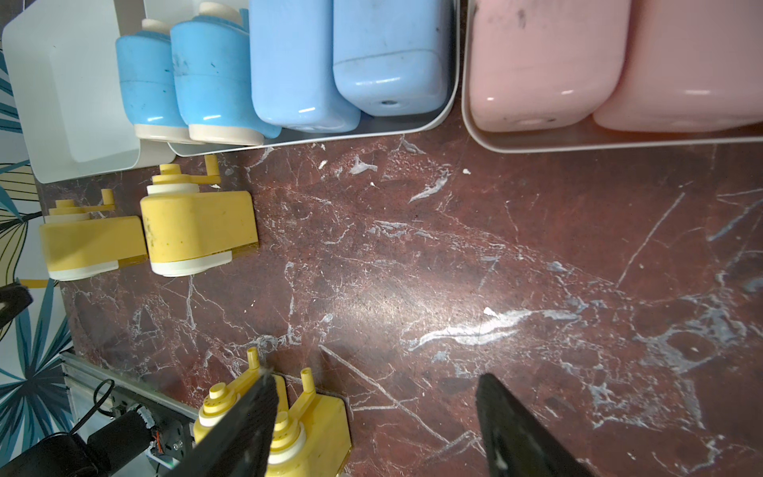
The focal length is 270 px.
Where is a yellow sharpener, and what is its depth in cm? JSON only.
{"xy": [88, 247], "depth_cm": 31.7}
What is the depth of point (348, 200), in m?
0.237
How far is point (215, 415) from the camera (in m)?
0.243
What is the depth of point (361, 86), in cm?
13.4
